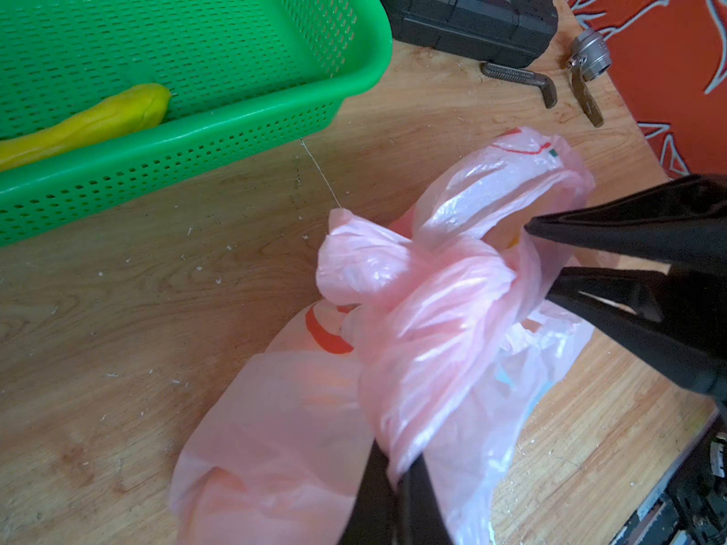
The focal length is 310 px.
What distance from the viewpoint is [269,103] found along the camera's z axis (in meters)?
0.20

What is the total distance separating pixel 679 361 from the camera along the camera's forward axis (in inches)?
4.52

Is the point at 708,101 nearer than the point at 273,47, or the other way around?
the point at 273,47

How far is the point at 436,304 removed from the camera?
89mm

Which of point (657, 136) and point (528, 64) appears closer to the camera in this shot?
point (528, 64)

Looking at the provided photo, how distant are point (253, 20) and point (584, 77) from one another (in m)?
0.49

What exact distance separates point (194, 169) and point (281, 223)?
7.6cm

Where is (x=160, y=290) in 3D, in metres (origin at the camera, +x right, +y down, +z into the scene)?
(-0.156, 0.012, 0.256)

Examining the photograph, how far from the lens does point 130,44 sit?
0.29 metres

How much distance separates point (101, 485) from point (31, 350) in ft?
0.32

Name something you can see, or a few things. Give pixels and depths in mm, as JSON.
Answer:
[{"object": "banana", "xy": [69, 127], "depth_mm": 231}]

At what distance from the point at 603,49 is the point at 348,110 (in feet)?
1.41

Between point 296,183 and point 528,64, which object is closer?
point 296,183

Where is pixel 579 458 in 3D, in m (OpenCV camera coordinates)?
(0.226, 0.181, 0.302)

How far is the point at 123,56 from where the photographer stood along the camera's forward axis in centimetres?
28.6

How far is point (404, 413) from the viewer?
0.252 feet

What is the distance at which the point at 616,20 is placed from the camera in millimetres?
514

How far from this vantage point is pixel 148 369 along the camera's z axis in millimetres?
242
